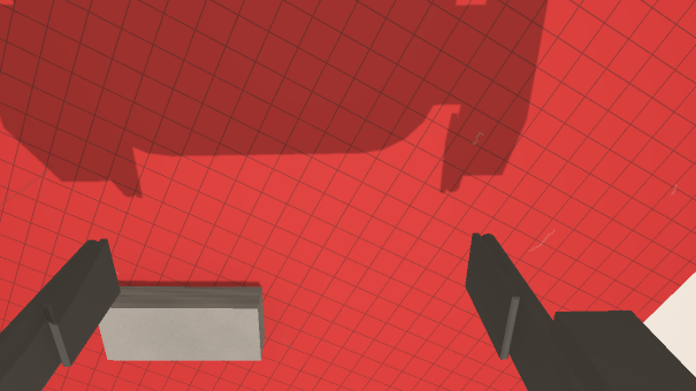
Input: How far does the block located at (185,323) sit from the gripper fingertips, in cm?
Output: 7.1cm
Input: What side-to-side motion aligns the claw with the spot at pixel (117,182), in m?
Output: left 0.066m
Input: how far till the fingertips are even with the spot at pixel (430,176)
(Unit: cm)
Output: 4.4cm
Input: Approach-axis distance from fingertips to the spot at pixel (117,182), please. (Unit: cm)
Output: 4.4cm
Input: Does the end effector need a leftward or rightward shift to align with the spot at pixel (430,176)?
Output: right
